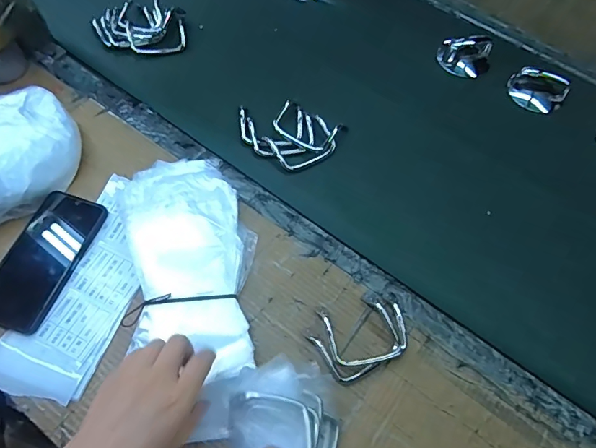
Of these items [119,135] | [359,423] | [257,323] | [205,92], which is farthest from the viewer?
[205,92]

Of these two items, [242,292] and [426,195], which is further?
[426,195]

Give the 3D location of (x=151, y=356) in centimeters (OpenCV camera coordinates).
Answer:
(-12.7, 11.4, 36.4)

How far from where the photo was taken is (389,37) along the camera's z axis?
0.739 meters

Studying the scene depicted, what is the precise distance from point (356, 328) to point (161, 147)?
354mm

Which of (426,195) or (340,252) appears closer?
(340,252)

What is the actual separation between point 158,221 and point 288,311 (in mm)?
183

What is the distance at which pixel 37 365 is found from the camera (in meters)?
0.440

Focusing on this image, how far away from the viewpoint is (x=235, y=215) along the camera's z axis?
0.514 m

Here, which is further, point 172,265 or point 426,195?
point 426,195

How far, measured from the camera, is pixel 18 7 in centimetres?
57.4

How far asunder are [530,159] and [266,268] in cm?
43.4

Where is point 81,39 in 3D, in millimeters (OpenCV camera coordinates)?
(-343, -293, 671)

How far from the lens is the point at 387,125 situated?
0.687 meters

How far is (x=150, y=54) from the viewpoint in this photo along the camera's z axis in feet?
2.167

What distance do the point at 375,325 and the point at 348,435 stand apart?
0.396 ft

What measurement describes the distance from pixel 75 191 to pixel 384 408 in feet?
1.504

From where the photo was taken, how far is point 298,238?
1.742ft

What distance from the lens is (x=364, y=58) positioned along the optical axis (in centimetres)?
72.3

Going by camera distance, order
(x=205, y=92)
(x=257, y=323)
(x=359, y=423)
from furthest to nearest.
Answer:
(x=205, y=92)
(x=257, y=323)
(x=359, y=423)

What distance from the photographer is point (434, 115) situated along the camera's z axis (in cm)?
68.2

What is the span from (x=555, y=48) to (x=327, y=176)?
496 millimetres

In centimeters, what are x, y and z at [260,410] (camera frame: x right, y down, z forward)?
(-3.3, 16.6, 37.8)
